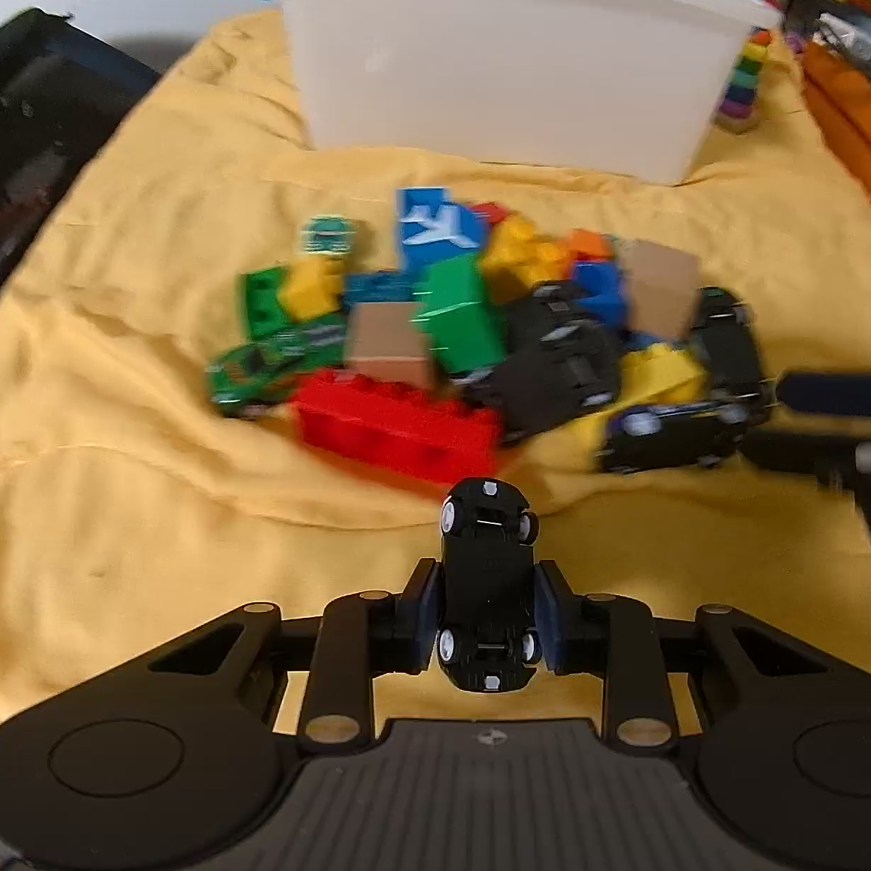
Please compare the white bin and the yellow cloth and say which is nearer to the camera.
The yellow cloth
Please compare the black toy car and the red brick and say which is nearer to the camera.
The black toy car
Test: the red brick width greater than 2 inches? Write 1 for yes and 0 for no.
0
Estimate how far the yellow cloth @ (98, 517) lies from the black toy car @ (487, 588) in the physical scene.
Around 5.8 inches
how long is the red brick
Around 2.9 inches
